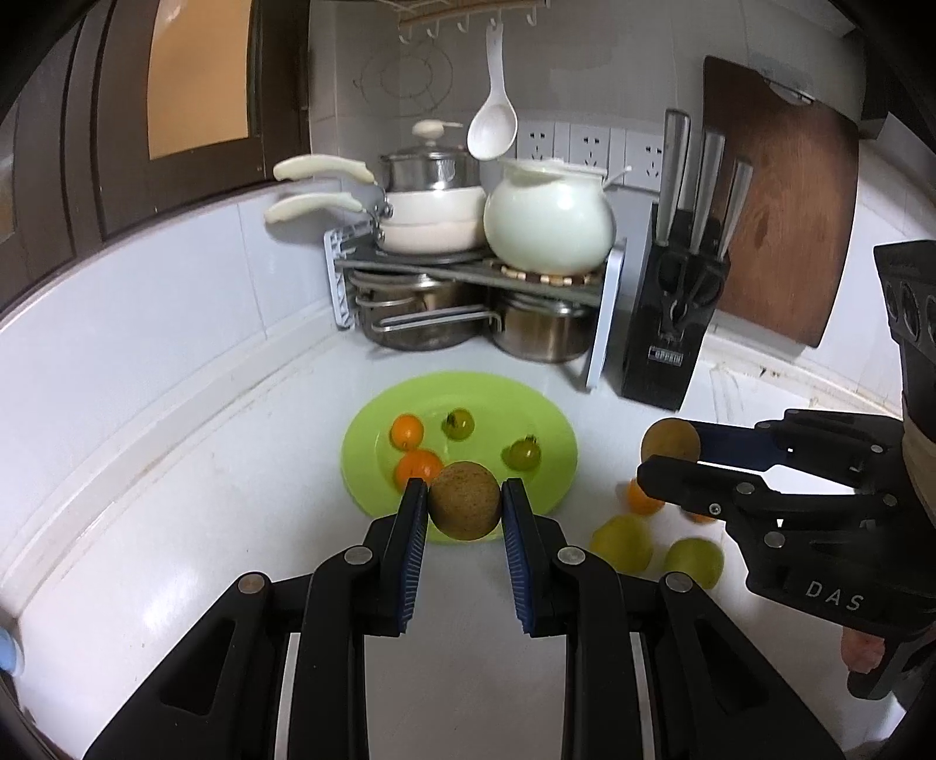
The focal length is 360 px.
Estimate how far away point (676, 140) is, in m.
0.202
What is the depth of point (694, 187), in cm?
23.4
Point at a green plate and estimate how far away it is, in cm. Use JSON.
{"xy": [508, 410], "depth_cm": 38.4}
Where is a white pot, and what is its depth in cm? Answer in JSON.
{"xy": [547, 214], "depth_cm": 32.1}
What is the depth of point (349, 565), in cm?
7.5
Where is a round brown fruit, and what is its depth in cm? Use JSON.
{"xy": [466, 491], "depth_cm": 11.0}
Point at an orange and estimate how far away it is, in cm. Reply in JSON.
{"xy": [417, 463], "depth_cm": 28.3}
